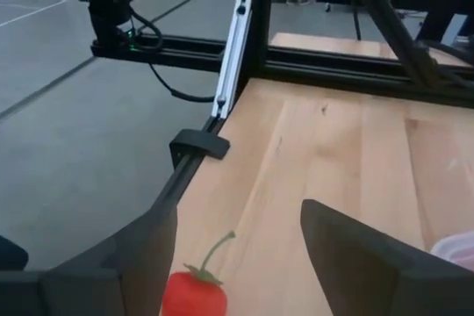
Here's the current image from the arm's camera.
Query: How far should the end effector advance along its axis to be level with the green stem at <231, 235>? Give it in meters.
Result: 0.096m
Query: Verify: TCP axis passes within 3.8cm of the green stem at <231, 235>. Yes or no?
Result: No
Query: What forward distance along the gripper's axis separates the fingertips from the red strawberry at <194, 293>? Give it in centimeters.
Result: 3.3cm
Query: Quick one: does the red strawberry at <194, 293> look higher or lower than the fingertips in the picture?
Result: Lower
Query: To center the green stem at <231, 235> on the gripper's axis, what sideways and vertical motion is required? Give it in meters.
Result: Right by 0.001m, then down by 0.080m
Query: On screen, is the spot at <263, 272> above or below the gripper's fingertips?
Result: Below
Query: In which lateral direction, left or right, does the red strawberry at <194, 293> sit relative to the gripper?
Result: Left
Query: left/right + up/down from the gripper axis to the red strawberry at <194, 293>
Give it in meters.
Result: Left by 0.023m, then down by 0.076m
